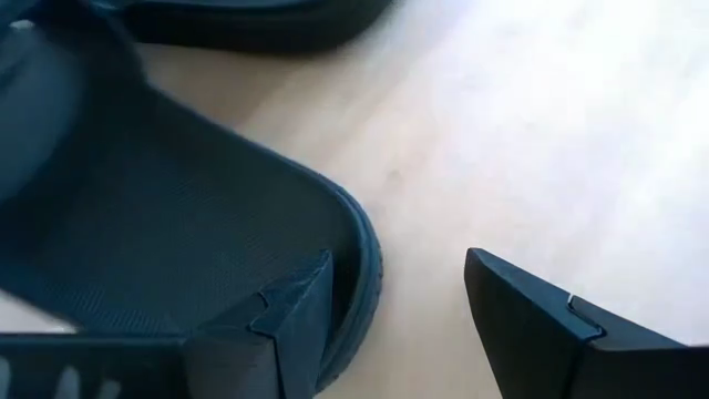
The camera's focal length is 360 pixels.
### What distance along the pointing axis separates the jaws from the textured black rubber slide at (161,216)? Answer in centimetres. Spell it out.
Four centimetres

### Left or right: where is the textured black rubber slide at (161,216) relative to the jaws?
Left

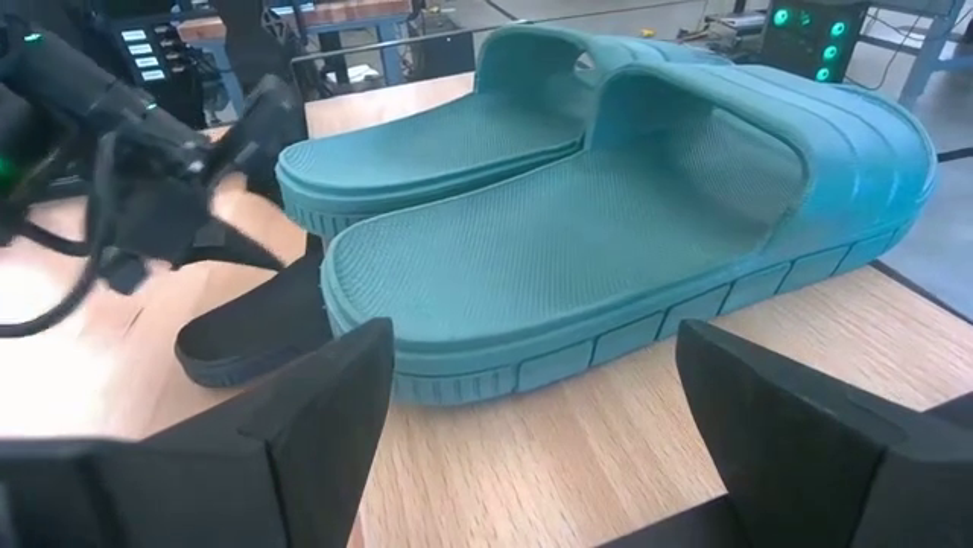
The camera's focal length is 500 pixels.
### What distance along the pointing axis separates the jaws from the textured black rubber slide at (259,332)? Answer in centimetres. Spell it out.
Twenty centimetres

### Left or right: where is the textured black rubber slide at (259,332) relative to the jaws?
Left

